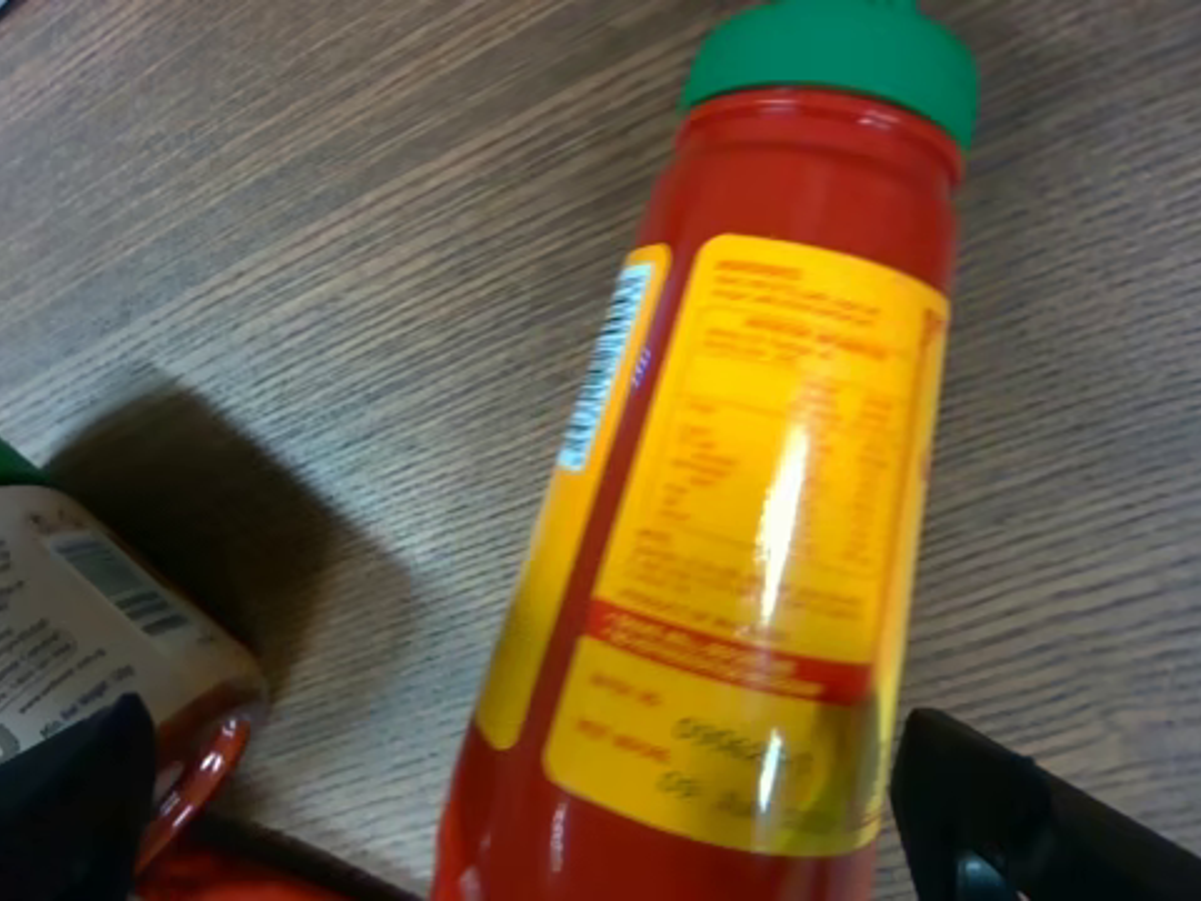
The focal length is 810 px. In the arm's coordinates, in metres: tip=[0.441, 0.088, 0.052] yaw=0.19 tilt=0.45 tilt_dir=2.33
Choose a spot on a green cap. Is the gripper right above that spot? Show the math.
Green cap: at (866, 48)
Spot straight below the gripper: (538, 719)
Error right in the picture ≈ 0.039 m
Error up in the picture ≈ 0.086 m
Picture right, in the arm's axes = (cos(yaw), sin(yaw)) = (cos(0.19), sin(0.19)) = (0.982, 0.189)
Picture up, in the arm's axes = (-sin(yaw), cos(yaw)) = (-0.189, 0.982)
Move = error right × picture right + error up × picture up = 0.039 × (0.982, 0.189) + 0.086 × (-0.189, 0.982) = (0.022, 0.092) m
Goal = tip + move = (0.441, 0.088) + (0.022, 0.092) = (0.463, 0.180) m
Length of the move = √(0.022² + 0.092²) = 0.095 m
Lined up (within 0.02 m)? 0.095 ≥ 0.02, so no
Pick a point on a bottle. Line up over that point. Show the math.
Bottle: at (671, 774)
Spot straight below the gripper: (538, 719)
Error right in the picture ≈ 0.017 m
Error up in the picture ≈ -0.003 m
Picture right, in the arm's axes = (cos(yaw), sin(yaw)) = (cos(0.19), sin(0.19)) = (0.982, 0.189)
Picture up, in the arm's axes = (-sin(yaw), cos(yaw)) = (-0.189, 0.982)
Move = error right × picture right + error up × picture up = 0.017 × (0.982, 0.189) + (-0.003) × (-0.189, 0.982) = (0.017, 0.000) m
Goal = tip + move = (0.441, 0.088) + (0.017, 0.000) = (0.458, 0.088) m
Length of the move = √(0.017² + 0.000²) = 0.017 m
Lined up before moving (within 0.02 m)? 0.017 < 0.02, so yes
